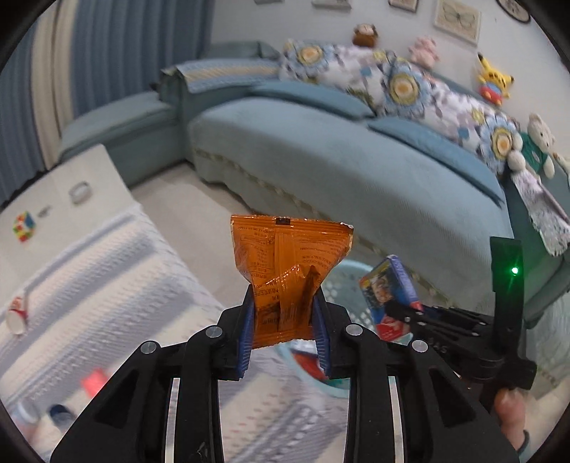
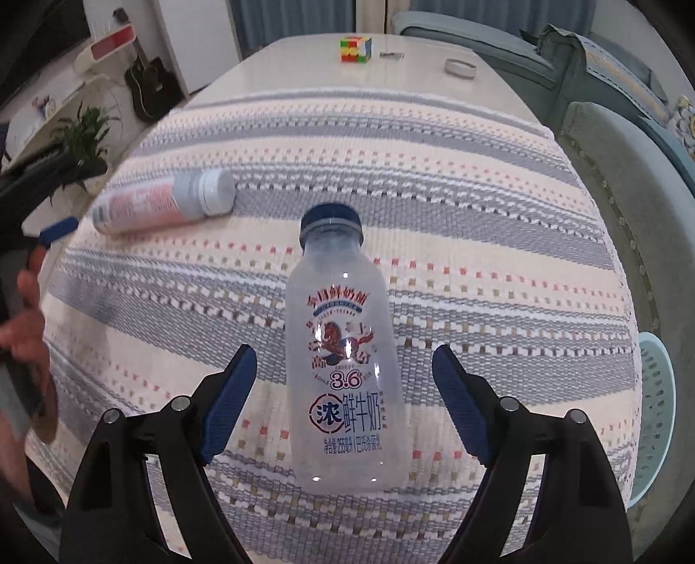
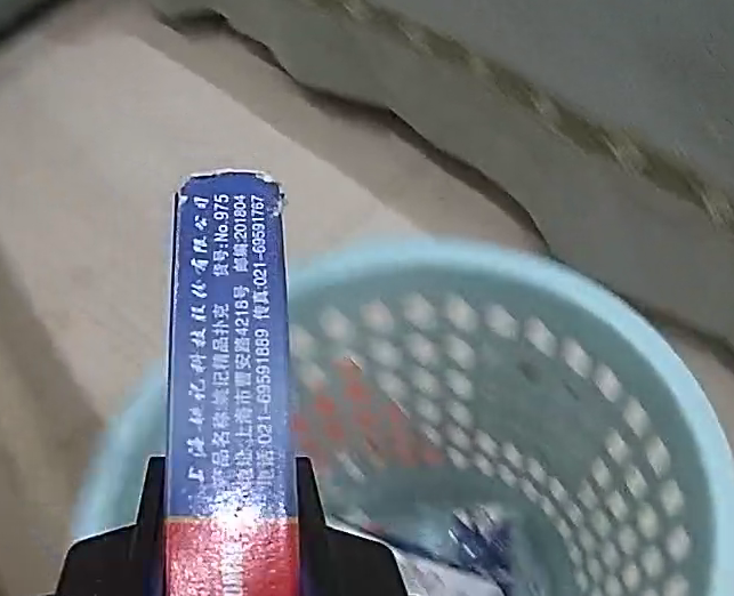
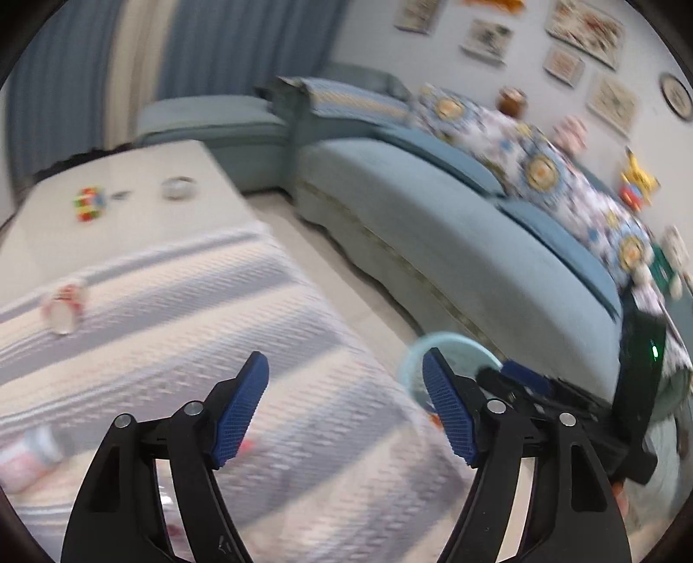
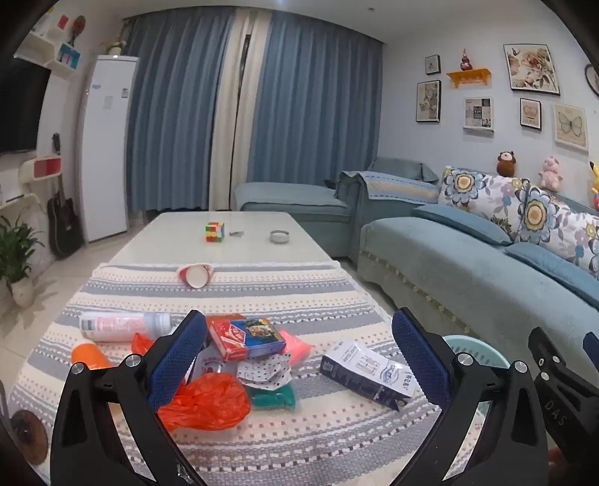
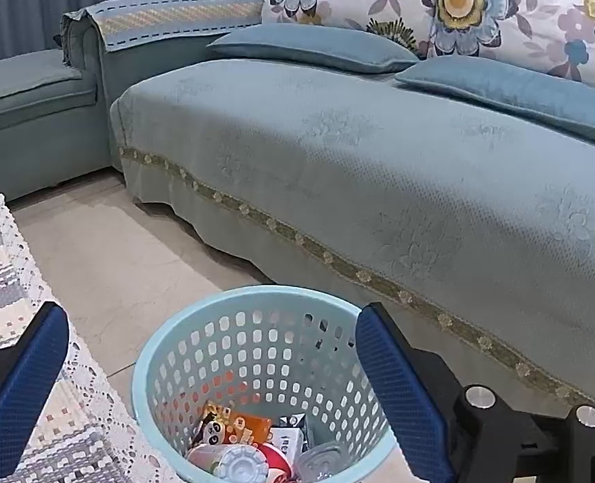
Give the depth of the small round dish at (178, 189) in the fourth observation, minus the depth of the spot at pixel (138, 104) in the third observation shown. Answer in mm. -511
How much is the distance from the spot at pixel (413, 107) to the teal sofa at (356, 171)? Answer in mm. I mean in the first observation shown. 602
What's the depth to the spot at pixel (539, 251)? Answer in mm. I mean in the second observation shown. 187
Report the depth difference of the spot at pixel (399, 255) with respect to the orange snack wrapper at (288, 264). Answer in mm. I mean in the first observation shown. 504
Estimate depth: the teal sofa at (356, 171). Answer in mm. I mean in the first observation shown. 583
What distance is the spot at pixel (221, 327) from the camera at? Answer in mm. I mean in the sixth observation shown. 497
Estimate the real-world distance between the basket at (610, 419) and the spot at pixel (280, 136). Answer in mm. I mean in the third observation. 657
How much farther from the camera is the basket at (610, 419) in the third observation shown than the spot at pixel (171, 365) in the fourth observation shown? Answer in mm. 80
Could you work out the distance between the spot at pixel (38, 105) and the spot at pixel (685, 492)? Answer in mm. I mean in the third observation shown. 1092
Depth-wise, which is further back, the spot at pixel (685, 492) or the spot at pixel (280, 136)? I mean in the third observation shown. spot at pixel (280, 136)
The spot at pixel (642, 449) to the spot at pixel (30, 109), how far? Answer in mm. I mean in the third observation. 1060
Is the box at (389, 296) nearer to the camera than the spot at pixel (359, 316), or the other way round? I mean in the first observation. box at (389, 296)
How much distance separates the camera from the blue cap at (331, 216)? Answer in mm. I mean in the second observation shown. 155
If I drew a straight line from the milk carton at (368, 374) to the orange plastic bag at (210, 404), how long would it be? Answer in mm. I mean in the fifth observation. 190
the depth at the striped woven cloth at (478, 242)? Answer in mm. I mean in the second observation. 191
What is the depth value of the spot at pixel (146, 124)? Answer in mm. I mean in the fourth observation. 731
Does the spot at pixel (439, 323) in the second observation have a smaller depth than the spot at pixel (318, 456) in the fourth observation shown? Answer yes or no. Yes.
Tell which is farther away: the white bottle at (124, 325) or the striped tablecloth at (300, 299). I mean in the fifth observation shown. striped tablecloth
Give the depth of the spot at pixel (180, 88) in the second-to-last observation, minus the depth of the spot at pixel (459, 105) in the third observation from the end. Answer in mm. 616
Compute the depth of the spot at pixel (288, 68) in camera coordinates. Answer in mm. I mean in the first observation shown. 1028
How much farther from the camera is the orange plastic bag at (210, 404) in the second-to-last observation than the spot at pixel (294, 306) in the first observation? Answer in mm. 59
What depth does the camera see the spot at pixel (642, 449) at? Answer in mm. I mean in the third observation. 302
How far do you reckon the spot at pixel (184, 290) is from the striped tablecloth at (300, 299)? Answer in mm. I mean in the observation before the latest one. 249
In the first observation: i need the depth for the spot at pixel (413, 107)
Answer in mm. 762
